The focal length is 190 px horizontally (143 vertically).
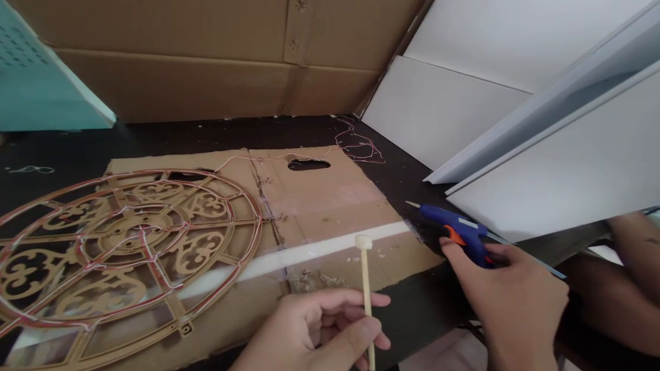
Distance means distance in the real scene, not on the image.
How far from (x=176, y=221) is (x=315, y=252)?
0.19 meters

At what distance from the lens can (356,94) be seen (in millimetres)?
542

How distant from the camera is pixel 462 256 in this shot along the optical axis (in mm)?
256

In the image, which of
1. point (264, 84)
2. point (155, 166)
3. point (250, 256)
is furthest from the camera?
point (264, 84)

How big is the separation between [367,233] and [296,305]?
15.9cm

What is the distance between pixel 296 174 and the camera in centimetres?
34.1

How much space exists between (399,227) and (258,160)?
0.926 feet

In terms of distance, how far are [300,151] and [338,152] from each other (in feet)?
0.28

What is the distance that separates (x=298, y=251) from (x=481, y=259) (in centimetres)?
23.3

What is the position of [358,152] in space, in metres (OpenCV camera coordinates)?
(0.064, -0.103, 0.449)

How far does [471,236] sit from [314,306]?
0.26m

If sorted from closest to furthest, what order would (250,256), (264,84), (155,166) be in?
(250,256) → (155,166) → (264,84)

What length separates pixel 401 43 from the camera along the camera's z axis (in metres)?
0.43

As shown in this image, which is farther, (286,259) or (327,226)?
(327,226)

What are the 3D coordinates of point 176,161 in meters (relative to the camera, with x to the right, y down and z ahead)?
(-0.257, -0.054, 0.294)

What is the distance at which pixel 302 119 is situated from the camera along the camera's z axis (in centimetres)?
54.4

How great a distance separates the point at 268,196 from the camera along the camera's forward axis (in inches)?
11.29

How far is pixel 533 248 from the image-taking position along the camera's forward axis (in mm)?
382

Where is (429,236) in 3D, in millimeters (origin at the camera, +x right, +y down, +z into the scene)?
(149, 101, 315)

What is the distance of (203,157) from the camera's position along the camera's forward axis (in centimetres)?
31.6

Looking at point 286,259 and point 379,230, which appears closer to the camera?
point 286,259

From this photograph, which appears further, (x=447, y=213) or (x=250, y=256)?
(x=447, y=213)

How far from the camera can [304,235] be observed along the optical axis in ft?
0.84
